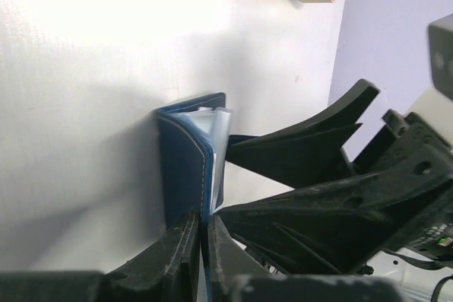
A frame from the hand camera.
What is the lateral distance, with direction, from the gripper tips to the card holder at (188,152)? I need it in centimetres. Use signs: + is right.

-0.9

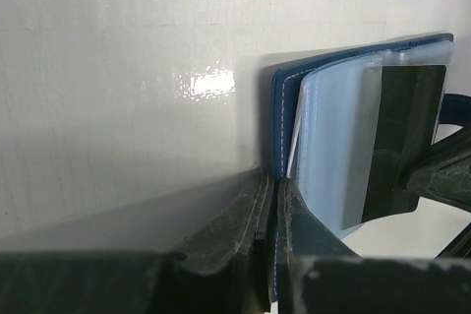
What is the lateral distance, with direction, from the gripper tips to the card at (400,140)? I need it in centimetres. Use signs: + is right.

6.3

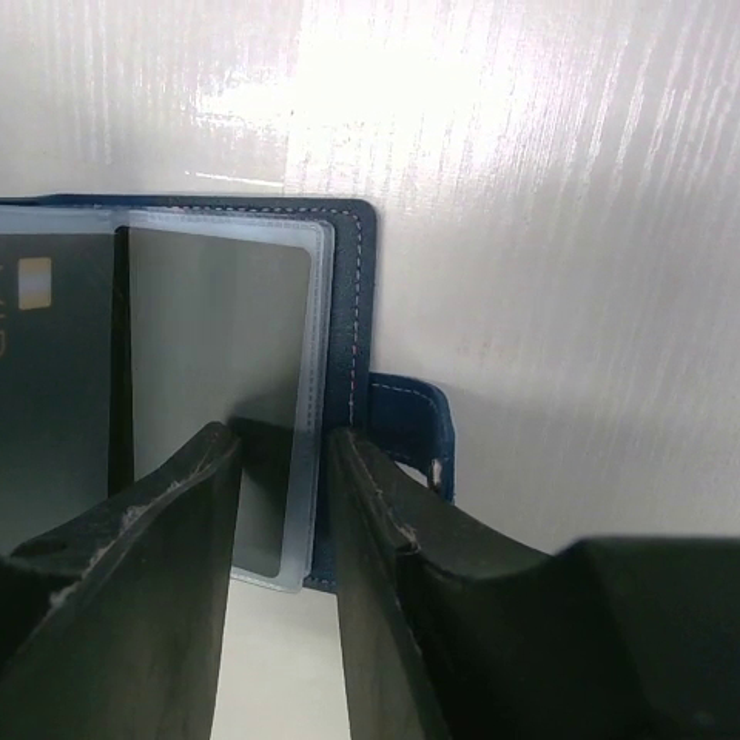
What is the lateral distance, with direction, from the gripper tips to the dark card marked VIP at (19,387)? I need it in centimetres. Use signs: + is right.

-5.7

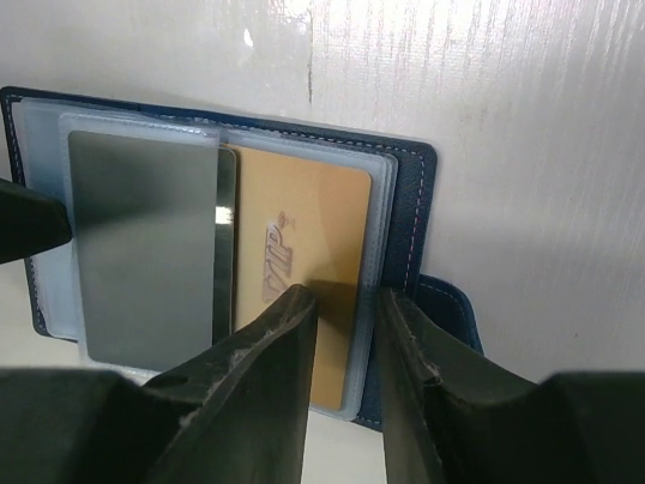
What is the lateral distance, with direction, from the gripper tips to the gold card at (308,219)? I need it in centimetres. Use signs: + is right.

-1.2

